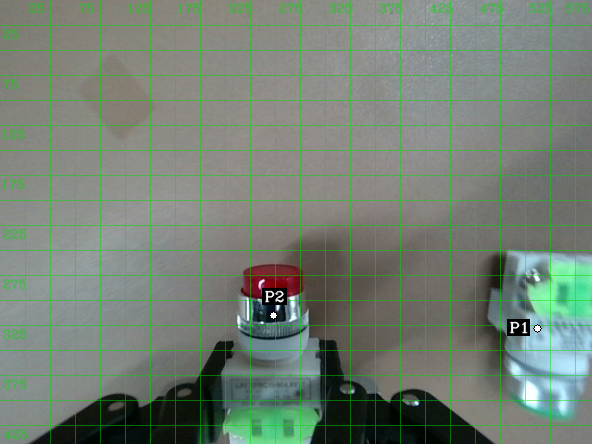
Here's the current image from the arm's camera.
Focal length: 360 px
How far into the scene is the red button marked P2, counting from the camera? 12.7 centimetres
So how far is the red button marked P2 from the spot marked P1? 9.9 centimetres
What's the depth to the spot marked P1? 13.3 centimetres
